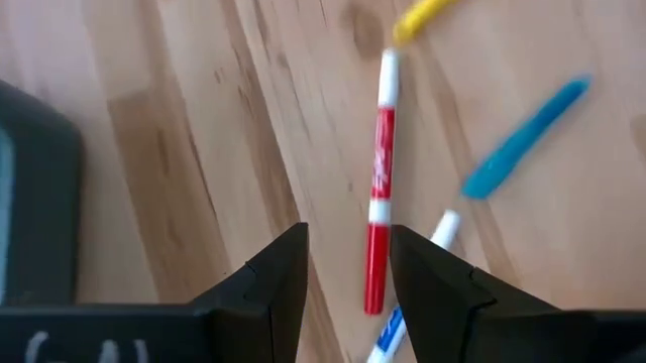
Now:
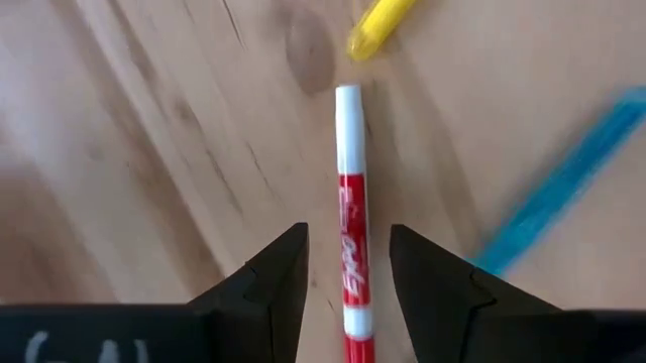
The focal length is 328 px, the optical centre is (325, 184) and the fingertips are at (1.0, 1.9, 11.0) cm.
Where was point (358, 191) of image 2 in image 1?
[390, 117]
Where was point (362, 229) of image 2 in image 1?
[390, 143]
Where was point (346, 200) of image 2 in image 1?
[382, 122]
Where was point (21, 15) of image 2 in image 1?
out of view
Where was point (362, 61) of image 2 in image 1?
[401, 42]
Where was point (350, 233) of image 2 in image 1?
[382, 145]
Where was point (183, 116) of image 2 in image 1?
[281, 64]
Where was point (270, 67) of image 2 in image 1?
[342, 41]
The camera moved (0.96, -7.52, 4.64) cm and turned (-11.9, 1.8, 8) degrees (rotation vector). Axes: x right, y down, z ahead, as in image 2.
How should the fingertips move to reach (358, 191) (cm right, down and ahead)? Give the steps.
Same point in image 1: (390, 117)
Lens distortion: small
Without the rotation = (390, 117) rotated by (11.9, -1.8, -8) degrees = (368, 34)
Disparity in y = 34 - 191 = -157 px
Pixels from centre = 34 - 184 = -150 px
Depth = (focal length * move down - pixels from centre * move ahead) / disparity = (328 * (-7.52) - (-150) * 4.64) / (-157) = (-2466.56 - (-696)) / (-157) = -1770.56 / (-157) = 11.3 cm
Right of the camera = (x - centre x) * depth / focal length = (358 - 325) * 11.3 / 328 = 1.1 cm
Down from the camera = (y - centre y) * depth / focal length = (191 - 184) * 11.3 / 328 = 0.2 cm
From the fingertips = (right, down, depth) - fingertips = (1.1, 0.2, 11.3) - (1.0, 1.9, 11.0) = (0.1, -1.7, 0.3) cm
Would the fingertips close on that exact spot? maybe
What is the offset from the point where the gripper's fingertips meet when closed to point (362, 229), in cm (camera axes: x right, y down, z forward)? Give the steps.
Same point in image 1: (390, 143)
Lens distortion: small
Without the rotation = (390, 143) rotated by (11.9, -1.8, -8) degrees = (371, 63)
Disparity in y = 63 - 229 = -166 px
Pixels from centre = 63 - 184 = -121 px
Depth = (focal length * move down - pixels from centre * move ahead) / disparity = (328 * (-7.52) - (-121) * 4.64) / (-166) = (-2466.56 - (-561.44)) / (-166) = -1905.12 / (-166) = 11.5 cm
Right of the camera = (x - centre x) * depth / focal length = (362 - 325) * 11.5 / 328 = 1.3 cm
Down from the camera = (y - centre y) * depth / focal length = (229 - 184) * 11.5 / 328 = 1.6 cm
From the fingertips = (right, down, depth) - fingertips = (1.3, 1.6, 11.5) - (1.0, 1.9, 11.0) = (0.3, -0.3, 0.5) cm
Would the fingertips close on that exact spot? maybe
